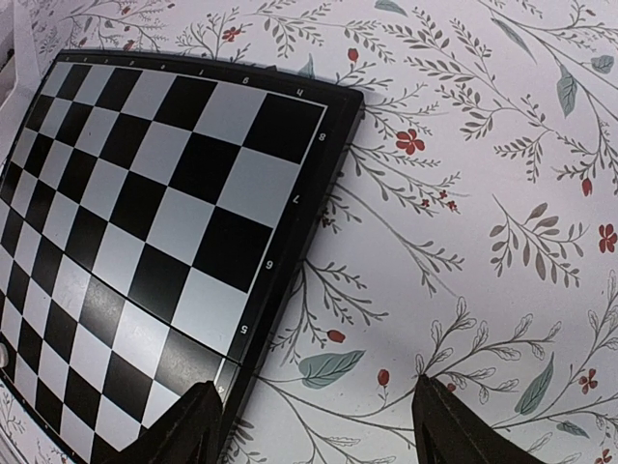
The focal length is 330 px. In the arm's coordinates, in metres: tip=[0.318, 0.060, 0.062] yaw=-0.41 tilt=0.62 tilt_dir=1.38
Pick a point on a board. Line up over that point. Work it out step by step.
Board: pixel (166, 179)
Where the gripper would land: (333, 359)
Gap right in the picture ≈ -0.083 m
Gap up in the picture ≈ 0.090 m
Picture right, in the arm's axes = (cos(yaw), sin(yaw)) = (cos(-0.41), sin(-0.41)) = (0.917, -0.399)
Picture up, in the arm's axes = (-sin(yaw), cos(yaw)) = (0.399, 0.917)
Move = gap right * picture right + gap up * picture up = -0.083 * (0.917, -0.399) + 0.090 * (0.399, 0.917) = (-0.040, 0.116) m
New position = tip + move = (0.318, 0.060) + (-0.040, 0.116) = (0.278, 0.176) m
Distance to move = sqrt((-0.040)^2 + 0.116^2) = 0.123 m
Already lined up (within 0.02 m)? 0.123 >= 0.02, so no
